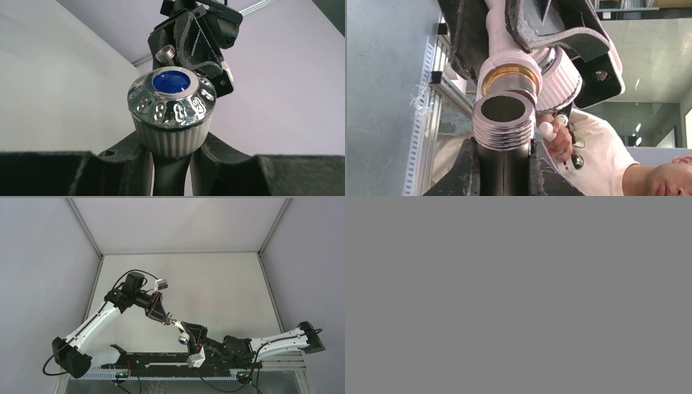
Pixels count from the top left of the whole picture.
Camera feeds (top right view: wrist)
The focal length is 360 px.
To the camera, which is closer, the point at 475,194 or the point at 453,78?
the point at 475,194

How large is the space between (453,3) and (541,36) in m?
0.072

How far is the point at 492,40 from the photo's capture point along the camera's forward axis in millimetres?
179

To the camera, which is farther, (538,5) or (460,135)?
(460,135)

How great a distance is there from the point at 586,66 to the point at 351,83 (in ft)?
1.226

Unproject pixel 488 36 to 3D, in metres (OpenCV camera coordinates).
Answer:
(-0.017, -0.033, 0.196)

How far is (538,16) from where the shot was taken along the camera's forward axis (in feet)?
0.618

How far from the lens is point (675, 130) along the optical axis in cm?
494.1

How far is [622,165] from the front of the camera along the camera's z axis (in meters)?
0.967

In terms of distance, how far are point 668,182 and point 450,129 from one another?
0.538 meters

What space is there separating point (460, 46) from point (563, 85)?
0.219 feet

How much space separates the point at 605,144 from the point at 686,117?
445.4cm

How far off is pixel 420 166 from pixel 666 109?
491.1cm

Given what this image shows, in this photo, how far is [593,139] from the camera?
99.9cm

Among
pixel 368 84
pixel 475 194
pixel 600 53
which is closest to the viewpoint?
pixel 475 194

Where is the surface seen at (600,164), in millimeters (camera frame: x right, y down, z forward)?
(218, 178, 968)

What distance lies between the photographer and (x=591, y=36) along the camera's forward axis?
23.4cm

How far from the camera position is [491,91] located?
5.49 inches

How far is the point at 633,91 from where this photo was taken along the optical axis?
202.86 inches

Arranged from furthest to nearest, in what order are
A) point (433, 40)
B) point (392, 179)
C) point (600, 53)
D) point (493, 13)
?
point (433, 40) → point (392, 179) → point (600, 53) → point (493, 13)

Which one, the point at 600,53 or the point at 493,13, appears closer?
the point at 493,13

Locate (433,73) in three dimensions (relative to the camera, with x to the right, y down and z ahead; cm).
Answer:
(-19.0, -5.3, 79.0)

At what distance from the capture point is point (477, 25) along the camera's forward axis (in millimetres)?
195
